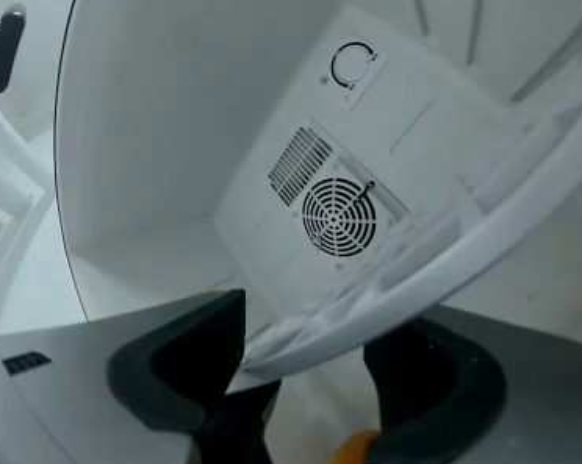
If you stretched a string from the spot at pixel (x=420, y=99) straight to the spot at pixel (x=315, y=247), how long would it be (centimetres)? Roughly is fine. 18 cm.
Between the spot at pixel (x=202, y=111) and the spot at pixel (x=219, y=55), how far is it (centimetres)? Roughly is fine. 5 cm.
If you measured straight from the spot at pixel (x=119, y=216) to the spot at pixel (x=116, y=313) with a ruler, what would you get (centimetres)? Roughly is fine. 10 cm.
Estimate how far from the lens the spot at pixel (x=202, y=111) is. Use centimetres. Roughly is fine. 19 cm.
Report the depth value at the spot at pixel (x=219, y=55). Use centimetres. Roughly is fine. 15 cm.
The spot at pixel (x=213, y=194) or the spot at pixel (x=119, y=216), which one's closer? The spot at pixel (x=119, y=216).
